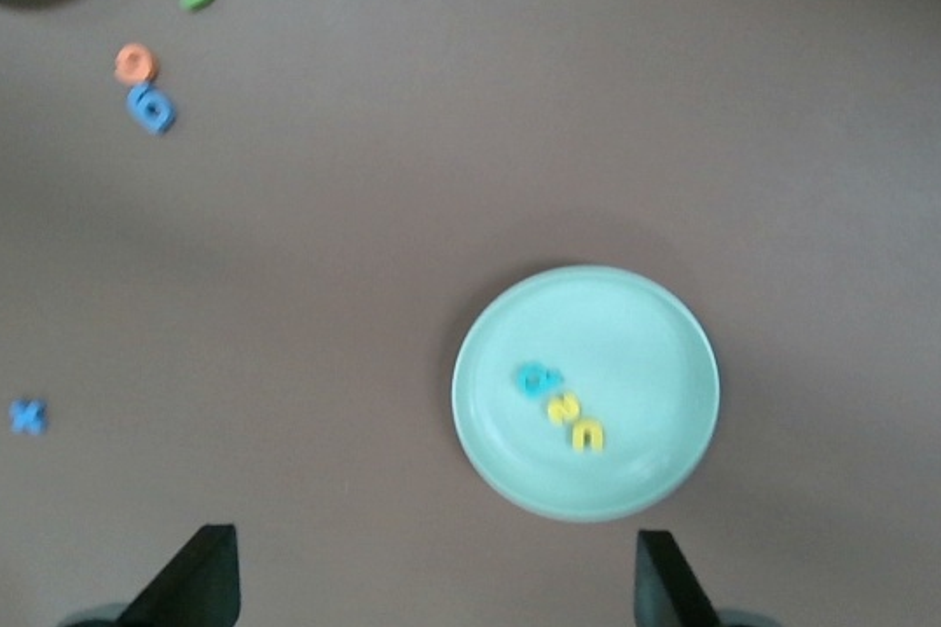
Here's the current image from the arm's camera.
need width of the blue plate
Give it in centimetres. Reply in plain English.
About 19.8 centimeters.
